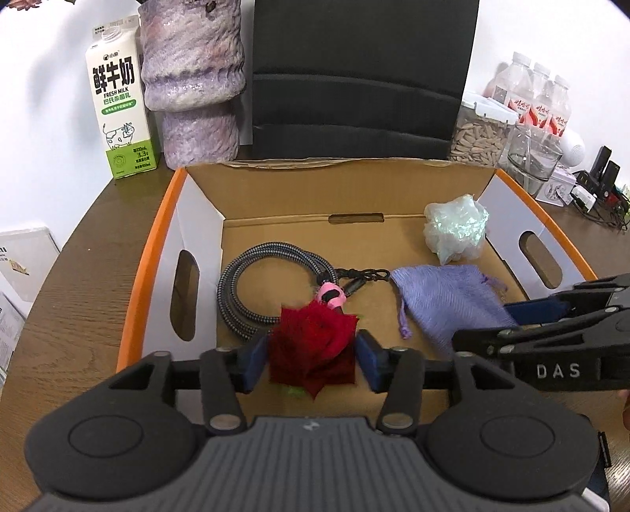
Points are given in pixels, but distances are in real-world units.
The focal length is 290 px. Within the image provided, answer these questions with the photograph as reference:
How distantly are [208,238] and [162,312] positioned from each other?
9.4cm

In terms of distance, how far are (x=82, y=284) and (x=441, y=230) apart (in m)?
0.34

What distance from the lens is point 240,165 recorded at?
233 mm

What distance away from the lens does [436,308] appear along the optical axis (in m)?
0.21

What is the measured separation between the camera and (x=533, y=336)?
0.418 feet

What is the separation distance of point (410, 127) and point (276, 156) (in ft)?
0.57

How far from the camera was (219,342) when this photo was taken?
191mm

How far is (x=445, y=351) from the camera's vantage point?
18.9 cm

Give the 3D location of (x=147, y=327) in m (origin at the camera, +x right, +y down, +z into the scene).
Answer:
(-0.082, 0.032, 0.127)

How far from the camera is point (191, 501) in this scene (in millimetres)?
34

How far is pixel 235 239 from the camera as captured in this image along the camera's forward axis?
0.26 metres

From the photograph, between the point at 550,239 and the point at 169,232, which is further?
the point at 550,239

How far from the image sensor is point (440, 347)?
7.56 inches

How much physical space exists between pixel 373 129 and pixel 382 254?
0.17 metres

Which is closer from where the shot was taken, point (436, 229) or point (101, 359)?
point (101, 359)

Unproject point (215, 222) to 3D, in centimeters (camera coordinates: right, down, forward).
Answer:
(-8.5, -3.6, 24.8)

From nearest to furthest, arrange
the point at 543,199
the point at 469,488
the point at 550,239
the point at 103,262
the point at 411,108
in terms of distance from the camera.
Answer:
the point at 469,488, the point at 550,239, the point at 103,262, the point at 411,108, the point at 543,199

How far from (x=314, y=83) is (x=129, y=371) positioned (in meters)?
0.32

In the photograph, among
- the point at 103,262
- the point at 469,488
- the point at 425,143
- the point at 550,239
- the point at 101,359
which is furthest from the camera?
the point at 425,143

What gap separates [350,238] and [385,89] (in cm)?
18.9

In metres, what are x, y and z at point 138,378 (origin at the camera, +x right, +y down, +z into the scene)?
(-0.056, 0.037, 0.078)

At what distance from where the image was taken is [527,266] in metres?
0.24

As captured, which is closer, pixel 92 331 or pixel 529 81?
pixel 92 331
